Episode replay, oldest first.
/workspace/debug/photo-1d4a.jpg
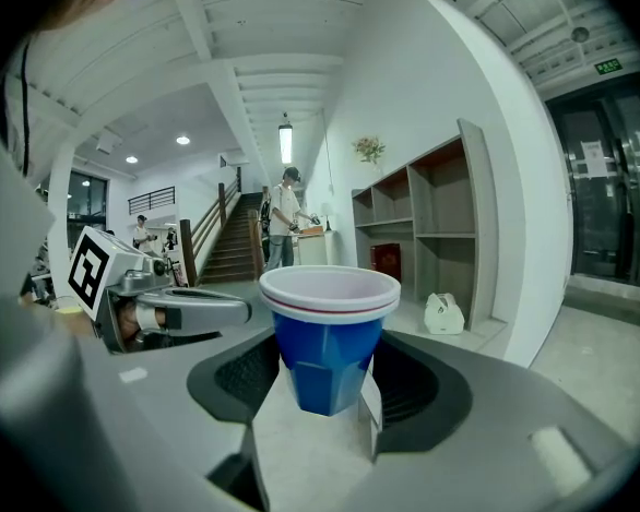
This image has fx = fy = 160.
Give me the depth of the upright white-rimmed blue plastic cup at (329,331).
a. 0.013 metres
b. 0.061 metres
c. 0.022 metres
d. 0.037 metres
b
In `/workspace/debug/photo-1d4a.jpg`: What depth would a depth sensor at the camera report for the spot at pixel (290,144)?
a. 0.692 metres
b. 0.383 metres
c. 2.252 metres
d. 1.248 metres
c
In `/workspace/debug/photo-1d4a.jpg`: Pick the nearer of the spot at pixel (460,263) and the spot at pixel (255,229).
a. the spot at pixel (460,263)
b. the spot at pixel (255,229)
a
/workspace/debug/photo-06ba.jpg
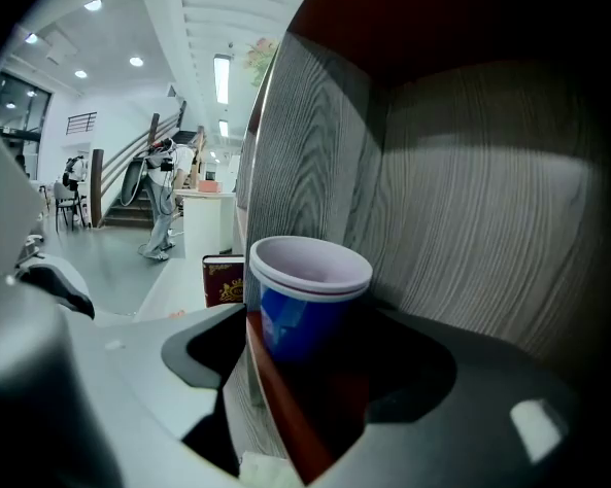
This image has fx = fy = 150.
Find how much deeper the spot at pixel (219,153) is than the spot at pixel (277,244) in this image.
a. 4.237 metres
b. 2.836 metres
b
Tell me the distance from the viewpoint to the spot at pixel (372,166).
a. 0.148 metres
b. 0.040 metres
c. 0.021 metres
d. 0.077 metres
a
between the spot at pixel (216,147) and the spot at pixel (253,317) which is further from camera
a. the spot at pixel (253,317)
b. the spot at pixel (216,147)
b
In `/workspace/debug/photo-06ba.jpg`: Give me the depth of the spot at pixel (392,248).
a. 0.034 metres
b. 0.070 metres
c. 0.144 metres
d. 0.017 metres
c
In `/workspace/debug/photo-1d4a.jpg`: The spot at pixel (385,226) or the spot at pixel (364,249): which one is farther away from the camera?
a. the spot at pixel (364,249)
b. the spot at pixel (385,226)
a
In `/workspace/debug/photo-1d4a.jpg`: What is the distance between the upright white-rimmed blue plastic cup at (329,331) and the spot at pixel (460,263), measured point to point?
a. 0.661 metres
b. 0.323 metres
a
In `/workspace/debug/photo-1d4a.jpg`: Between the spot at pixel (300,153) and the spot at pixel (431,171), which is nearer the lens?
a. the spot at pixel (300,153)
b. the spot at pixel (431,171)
b
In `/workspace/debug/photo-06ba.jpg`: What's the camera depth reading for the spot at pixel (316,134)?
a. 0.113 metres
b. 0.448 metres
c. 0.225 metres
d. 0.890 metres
a
